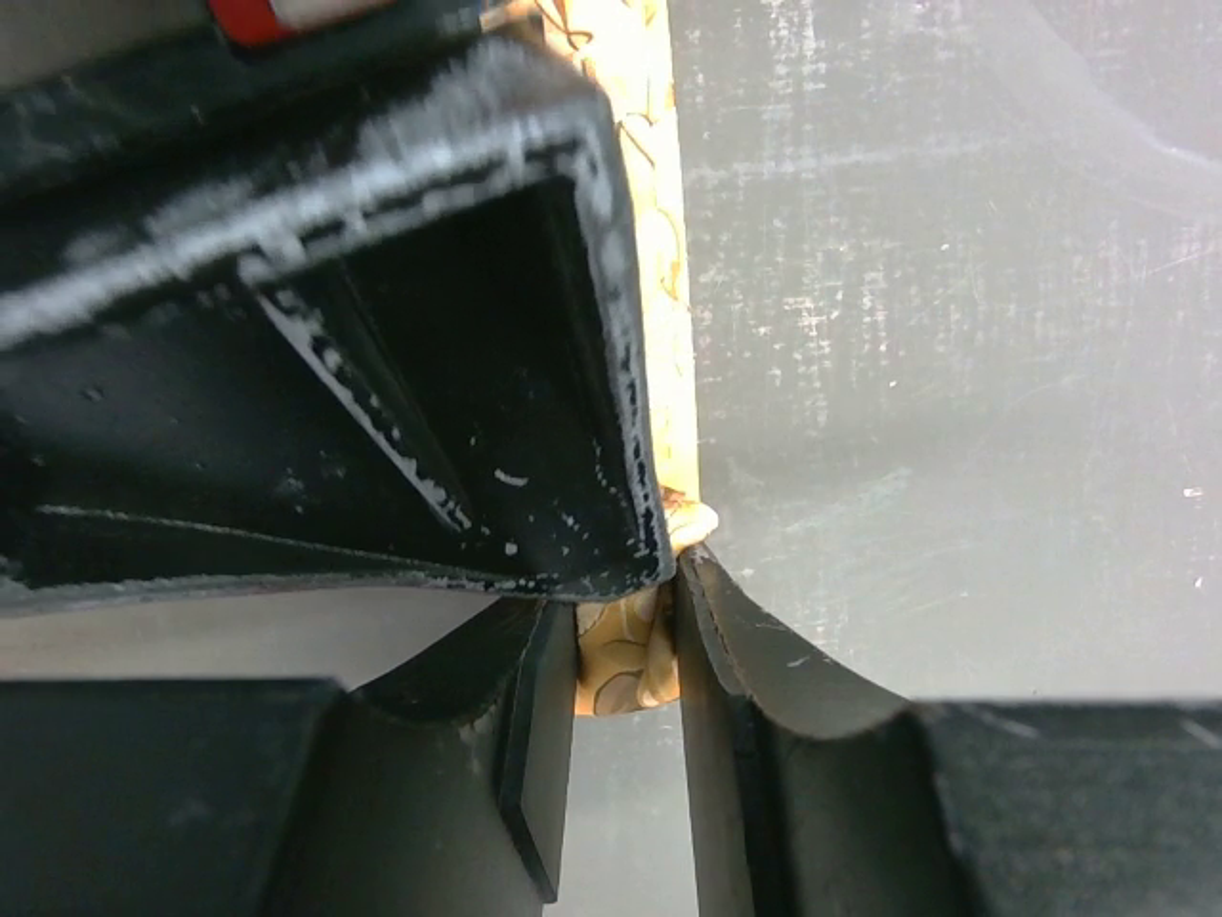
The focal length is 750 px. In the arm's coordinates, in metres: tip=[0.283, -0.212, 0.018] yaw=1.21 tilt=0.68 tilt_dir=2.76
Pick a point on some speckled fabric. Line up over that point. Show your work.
Speckled fabric: pixel (629, 669)
Going straight down, the gripper lands at: (625, 543)
Error right in the image: about 0.001 m
Error up in the image: about -0.019 m
Image right, in the arm's axes = (cos(yaw), sin(yaw)) = (cos(1.21), sin(1.21)) = (0.353, 0.936)
Image up, in the arm's axes = (-sin(yaw), cos(yaw)) = (-0.936, 0.353)
Move = error right * image right + error up * image up = 0.001 * (0.353, 0.936) + (-0.019) * (-0.936, 0.353) = (0.018, -0.006) m
Target = tip + move = (0.283, -0.212) + (0.018, -0.006) = (0.301, -0.218) m
Length of the move = sqrt(0.018^2 + (-0.006)^2) = 0.019 m
Lined up already (within 0.02 m)? 0.019 < 0.02, so yes
